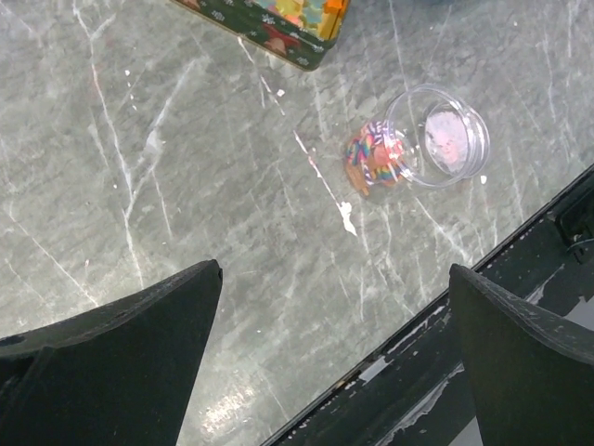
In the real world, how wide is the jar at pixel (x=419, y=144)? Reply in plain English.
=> The breadth of the jar at pixel (x=419, y=144) is about 10.5 centimeters.
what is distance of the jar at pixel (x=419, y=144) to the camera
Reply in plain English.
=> Relative to the camera, the jar at pixel (x=419, y=144) sits at a depth of 42.9 centimeters.
